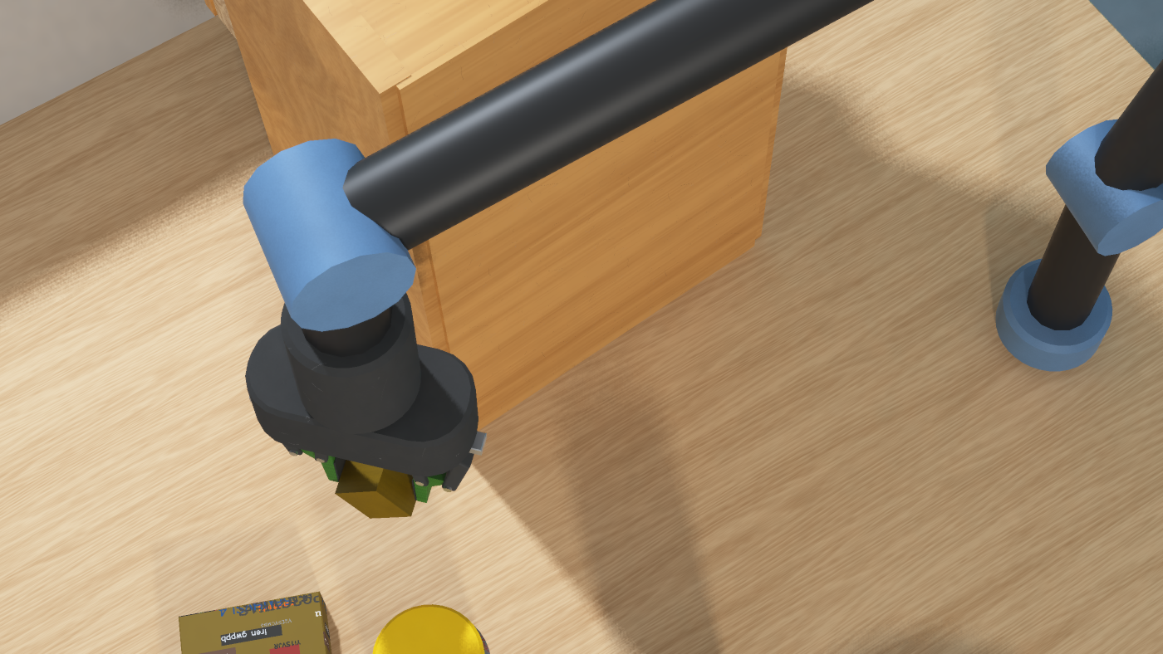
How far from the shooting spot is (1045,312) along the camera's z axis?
1198 mm

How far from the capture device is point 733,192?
1188mm

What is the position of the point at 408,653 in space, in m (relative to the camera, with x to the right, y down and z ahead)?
(-0.096, 0.181, 1.015)

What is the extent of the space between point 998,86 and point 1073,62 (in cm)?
6.0

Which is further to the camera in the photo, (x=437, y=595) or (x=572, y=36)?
(x=437, y=595)

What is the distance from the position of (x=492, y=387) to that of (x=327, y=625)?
18.3 centimetres

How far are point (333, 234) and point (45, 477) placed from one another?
21.94 inches

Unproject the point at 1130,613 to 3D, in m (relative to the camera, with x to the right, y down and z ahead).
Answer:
(0.347, 0.181, 1.159)

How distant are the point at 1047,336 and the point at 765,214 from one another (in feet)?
0.70

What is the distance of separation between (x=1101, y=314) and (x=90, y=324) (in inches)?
26.96

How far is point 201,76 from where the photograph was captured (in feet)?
4.45

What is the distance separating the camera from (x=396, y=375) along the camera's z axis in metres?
0.84

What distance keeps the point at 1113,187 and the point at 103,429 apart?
2.188 ft

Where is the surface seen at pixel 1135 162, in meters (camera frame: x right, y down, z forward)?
(0.313, -0.093, 1.038)

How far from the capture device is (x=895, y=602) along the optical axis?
1166mm

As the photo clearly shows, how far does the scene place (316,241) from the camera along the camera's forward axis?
738 mm

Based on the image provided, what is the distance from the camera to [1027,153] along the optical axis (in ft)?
4.30

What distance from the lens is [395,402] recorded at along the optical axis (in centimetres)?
86.0

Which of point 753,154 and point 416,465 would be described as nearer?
point 416,465

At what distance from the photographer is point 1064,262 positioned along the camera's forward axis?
3.742ft
